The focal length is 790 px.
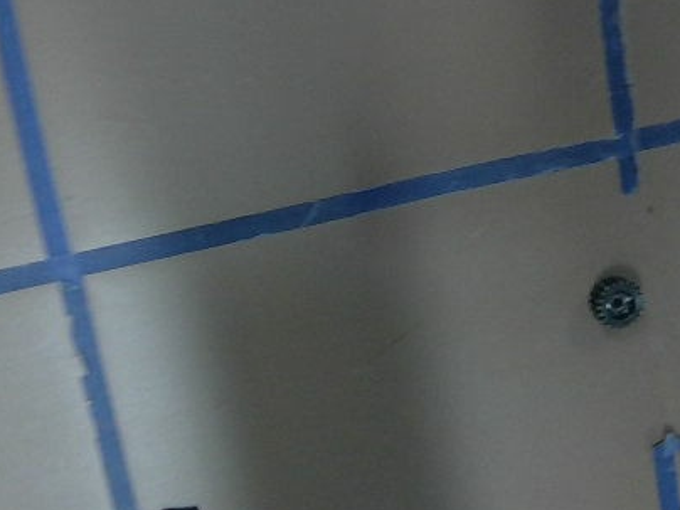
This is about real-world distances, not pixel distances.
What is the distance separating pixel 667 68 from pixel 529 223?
8.9 cm

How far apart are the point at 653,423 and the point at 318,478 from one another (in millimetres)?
164

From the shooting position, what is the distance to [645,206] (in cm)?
34.7

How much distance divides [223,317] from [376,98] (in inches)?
4.65

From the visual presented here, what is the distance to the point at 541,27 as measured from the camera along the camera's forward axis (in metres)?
0.326

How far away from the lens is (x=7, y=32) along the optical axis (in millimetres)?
324

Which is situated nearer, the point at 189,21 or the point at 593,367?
the point at 189,21

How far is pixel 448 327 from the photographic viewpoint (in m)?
0.360

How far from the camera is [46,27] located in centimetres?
32.5

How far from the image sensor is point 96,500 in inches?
14.85

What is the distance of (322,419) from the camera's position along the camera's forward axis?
1.212 ft

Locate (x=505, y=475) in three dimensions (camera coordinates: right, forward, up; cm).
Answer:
(8.0, 38.0, -10.7)

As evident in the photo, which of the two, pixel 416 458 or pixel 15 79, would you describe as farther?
pixel 416 458

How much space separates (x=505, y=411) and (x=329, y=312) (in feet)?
0.320

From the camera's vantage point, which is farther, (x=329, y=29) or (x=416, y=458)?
(x=416, y=458)

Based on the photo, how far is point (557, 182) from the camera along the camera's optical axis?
0.343 meters

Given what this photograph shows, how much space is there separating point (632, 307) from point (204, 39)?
22.4 centimetres

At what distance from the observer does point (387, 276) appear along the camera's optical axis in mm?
353

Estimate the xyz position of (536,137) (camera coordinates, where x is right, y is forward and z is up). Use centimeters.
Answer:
(8.5, 33.8, 5.1)

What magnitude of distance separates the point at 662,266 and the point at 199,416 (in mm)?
224

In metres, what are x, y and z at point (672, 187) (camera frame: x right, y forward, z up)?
(0.149, 0.345, 0.030)
